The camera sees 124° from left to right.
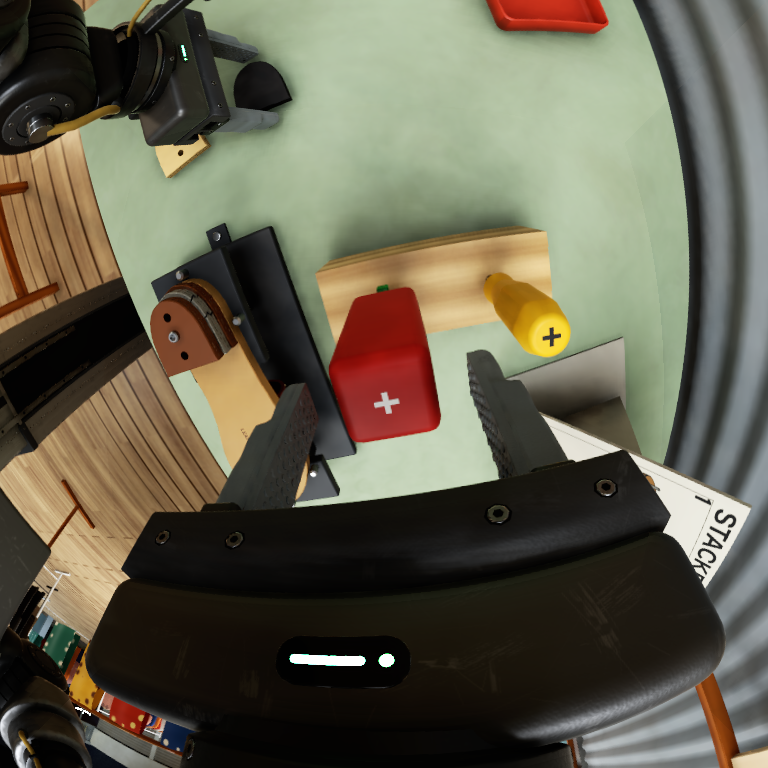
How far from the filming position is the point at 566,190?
0.29 m

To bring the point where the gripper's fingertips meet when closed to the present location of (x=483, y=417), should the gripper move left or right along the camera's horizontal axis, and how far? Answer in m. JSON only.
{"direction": "right", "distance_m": 0.032}

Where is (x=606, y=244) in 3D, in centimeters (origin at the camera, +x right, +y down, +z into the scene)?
(23.9, -15.0, 31.0)

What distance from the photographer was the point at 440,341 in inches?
14.60

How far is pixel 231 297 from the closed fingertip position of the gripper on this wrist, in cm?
18.3

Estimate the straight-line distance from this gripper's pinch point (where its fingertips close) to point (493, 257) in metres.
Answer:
0.17

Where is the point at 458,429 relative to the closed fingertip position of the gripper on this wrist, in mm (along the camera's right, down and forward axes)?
(88, 54, 271)

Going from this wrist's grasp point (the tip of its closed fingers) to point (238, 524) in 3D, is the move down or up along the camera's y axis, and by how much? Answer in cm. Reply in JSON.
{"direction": "down", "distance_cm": 2.8}

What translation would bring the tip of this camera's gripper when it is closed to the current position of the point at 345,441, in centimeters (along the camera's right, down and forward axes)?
(-4.8, 6.7, 26.8)

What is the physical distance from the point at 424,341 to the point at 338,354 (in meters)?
0.04

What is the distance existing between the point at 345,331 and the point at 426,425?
0.196 feet

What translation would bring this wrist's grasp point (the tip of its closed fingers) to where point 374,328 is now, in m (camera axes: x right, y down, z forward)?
(-0.006, -0.027, 0.010)

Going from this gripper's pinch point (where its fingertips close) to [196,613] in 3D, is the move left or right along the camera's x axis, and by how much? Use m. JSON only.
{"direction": "left", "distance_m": 0.034}

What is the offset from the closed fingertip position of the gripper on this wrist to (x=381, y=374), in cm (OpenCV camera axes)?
(-0.3, -0.5, -1.5)

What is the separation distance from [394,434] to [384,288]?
119 mm

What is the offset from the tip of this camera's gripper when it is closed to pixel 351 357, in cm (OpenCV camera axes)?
(-1.5, -1.2, -1.3)

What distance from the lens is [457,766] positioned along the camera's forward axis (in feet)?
0.07

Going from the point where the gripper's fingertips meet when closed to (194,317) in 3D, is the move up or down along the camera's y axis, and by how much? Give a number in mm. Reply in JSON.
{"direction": "up", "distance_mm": 49}

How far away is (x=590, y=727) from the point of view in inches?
0.92

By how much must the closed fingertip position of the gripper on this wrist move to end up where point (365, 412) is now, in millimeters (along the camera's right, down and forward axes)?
(-10, 10, -6)
